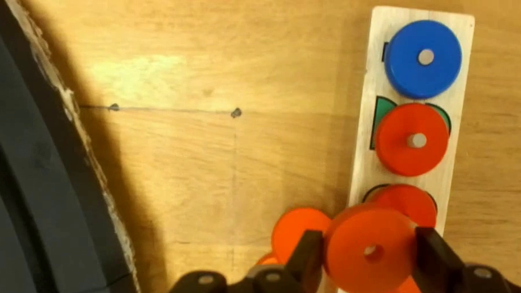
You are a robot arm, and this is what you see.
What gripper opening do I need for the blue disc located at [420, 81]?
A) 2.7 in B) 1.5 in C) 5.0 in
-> B
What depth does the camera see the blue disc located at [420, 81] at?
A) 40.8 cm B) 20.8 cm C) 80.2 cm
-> B
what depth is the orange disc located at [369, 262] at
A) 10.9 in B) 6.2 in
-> B
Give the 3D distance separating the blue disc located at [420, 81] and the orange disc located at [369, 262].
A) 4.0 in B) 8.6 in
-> A
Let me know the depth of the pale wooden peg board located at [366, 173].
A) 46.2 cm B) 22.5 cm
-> B
